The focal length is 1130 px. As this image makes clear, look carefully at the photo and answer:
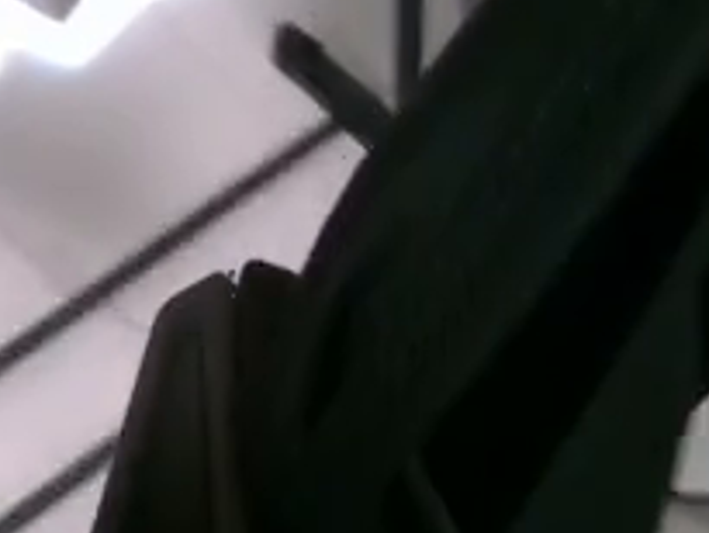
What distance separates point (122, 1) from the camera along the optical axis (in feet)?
4.067

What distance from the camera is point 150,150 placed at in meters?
1.153

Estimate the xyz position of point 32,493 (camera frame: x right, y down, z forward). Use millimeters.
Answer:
(-282, 200, 951)

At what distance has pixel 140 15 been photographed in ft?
4.051

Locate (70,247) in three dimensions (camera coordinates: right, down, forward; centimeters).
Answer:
(-28.1, -1.8, 109.4)

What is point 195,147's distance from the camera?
45.53 inches

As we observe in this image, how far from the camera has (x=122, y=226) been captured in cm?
110.7

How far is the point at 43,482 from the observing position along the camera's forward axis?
96.0 cm

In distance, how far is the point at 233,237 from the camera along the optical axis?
110.3 cm

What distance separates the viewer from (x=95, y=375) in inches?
40.10

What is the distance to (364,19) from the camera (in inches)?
48.67

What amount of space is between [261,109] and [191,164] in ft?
0.315

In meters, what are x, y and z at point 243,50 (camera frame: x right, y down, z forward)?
(-0.122, -0.227, 1.215)
